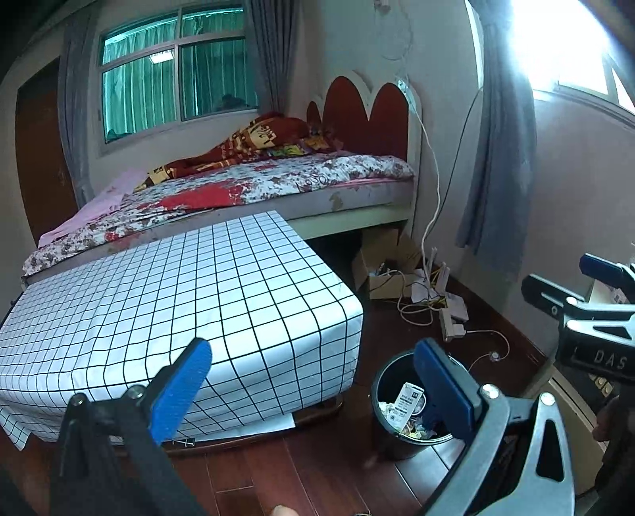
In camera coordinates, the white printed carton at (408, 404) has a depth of 470 mm.
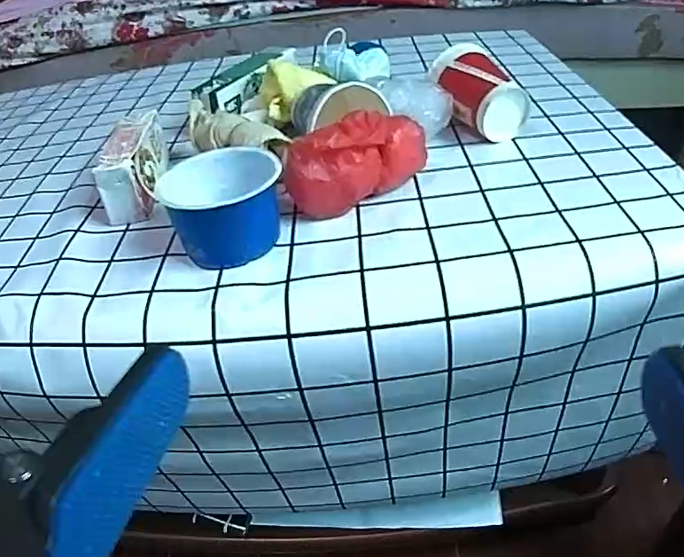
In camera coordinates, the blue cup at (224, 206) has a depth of 313 mm.
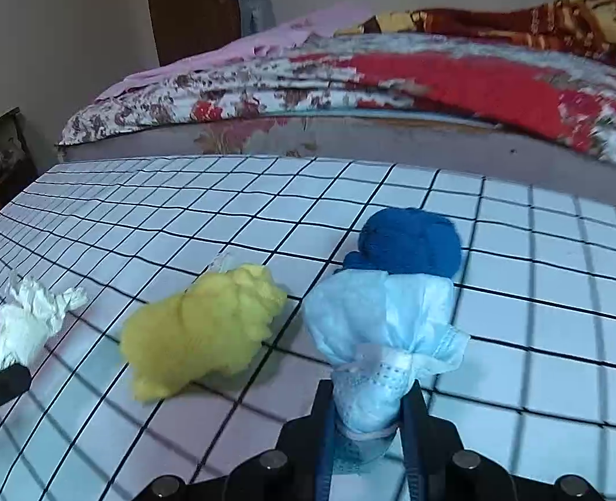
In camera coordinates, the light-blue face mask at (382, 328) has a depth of 109 mm.
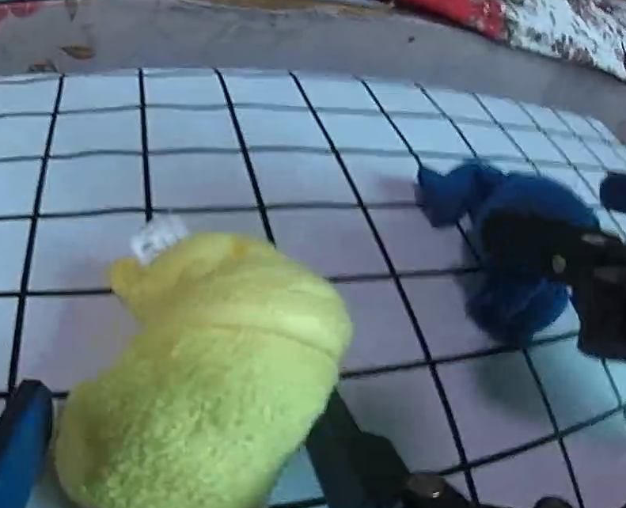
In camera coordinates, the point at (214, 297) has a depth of 101 mm.
